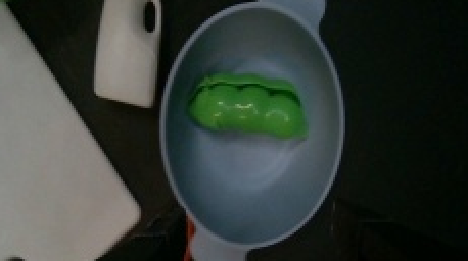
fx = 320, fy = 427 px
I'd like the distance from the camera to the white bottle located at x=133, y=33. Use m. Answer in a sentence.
In camera coordinates, the white bottle located at x=133, y=33 has a depth of 0.217m.
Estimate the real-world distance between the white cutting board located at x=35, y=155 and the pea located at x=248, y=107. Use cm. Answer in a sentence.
Measured in 3D, the distance from the white cutting board located at x=35, y=155 to the pea located at x=248, y=107 is 17.0cm.
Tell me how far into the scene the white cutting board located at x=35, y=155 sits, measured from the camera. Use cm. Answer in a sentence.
The distance between the lens and the white cutting board located at x=35, y=155 is 25.1cm.
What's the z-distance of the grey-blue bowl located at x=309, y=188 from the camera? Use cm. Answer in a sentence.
The distance between the lens and the grey-blue bowl located at x=309, y=188 is 24.9cm.
